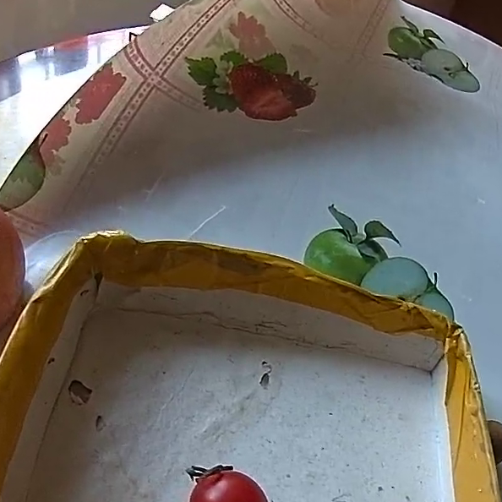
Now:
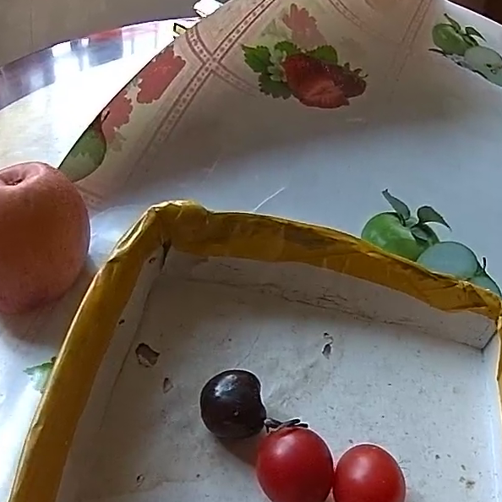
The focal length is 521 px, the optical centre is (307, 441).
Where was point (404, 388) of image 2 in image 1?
[346, 417]
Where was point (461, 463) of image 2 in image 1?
[406, 494]
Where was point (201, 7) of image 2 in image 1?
[157, 15]
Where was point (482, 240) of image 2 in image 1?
[433, 254]
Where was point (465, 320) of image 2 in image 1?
[411, 342]
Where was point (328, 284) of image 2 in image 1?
[265, 310]
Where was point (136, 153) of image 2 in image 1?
[75, 176]
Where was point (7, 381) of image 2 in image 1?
out of view
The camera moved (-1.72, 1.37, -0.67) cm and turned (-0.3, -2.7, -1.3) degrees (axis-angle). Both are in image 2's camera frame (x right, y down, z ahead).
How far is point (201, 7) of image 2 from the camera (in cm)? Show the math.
Match in image 1: (157, 15)
Lens distortion: too large to triangulate
Estimated depth ≈ 45.9 cm
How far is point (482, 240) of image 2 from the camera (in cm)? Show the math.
Match in image 1: (433, 254)
Lens distortion: too large to triangulate
Estimated depth ≈ 29.5 cm
